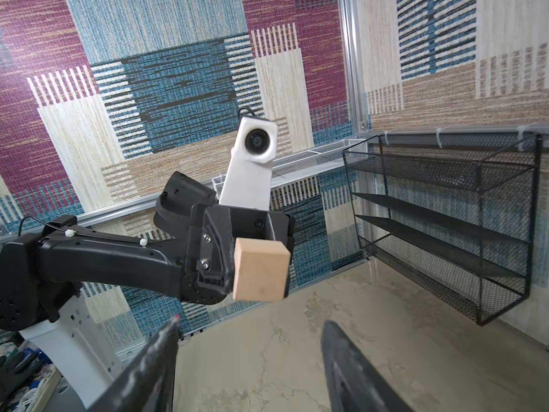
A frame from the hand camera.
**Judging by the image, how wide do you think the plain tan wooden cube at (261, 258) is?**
3.0 cm

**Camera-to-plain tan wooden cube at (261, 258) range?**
12.9 cm

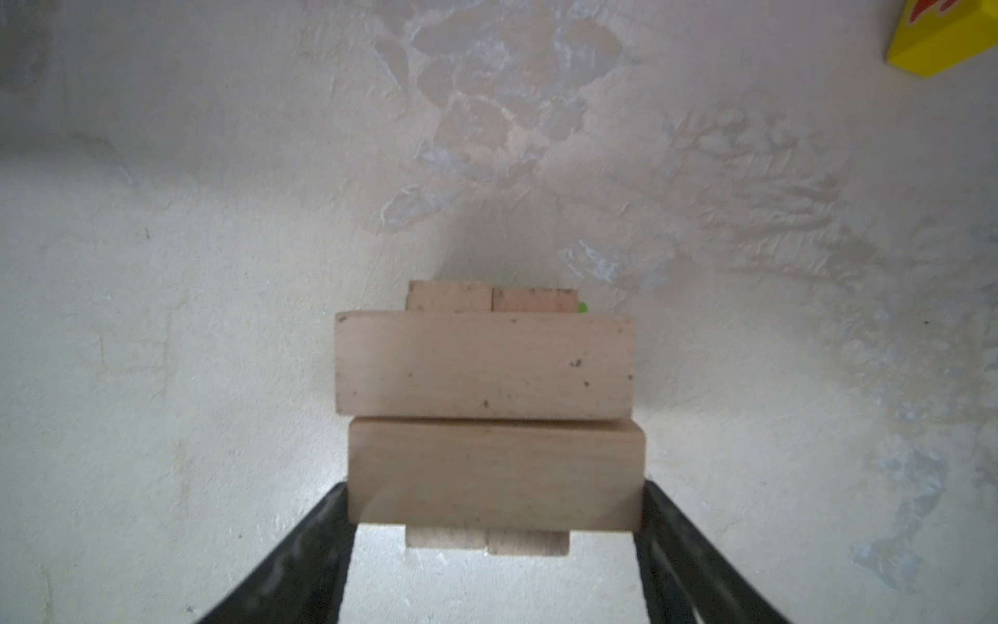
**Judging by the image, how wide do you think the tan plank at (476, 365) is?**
2.5 cm

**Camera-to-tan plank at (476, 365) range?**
8.7 cm

